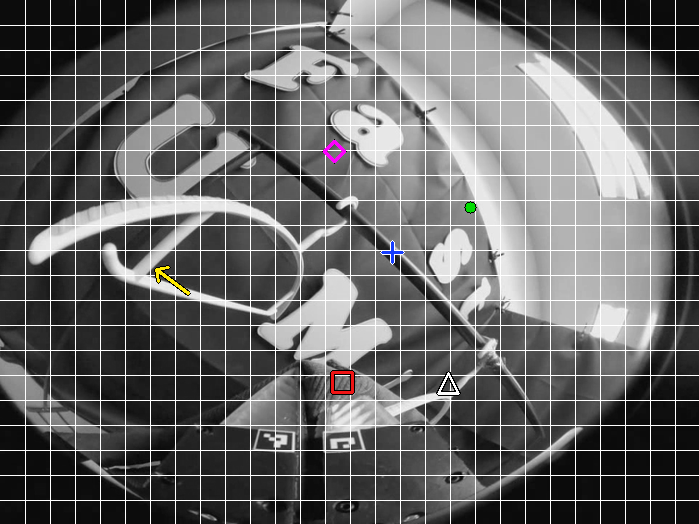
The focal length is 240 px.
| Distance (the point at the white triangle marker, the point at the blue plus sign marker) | 98.1 centimeters |
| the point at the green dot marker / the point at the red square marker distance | 92.2 centimeters |
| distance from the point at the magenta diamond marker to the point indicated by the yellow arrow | 52.4 centimeters |
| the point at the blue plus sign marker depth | 22.2 centimeters |
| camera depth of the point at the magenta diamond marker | 52.6 centimeters |
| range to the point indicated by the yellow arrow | 36.2 centimeters |
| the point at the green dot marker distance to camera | 82.2 centimeters |
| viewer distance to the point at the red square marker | 10.9 centimeters |
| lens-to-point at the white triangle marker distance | 85.3 centimeters |
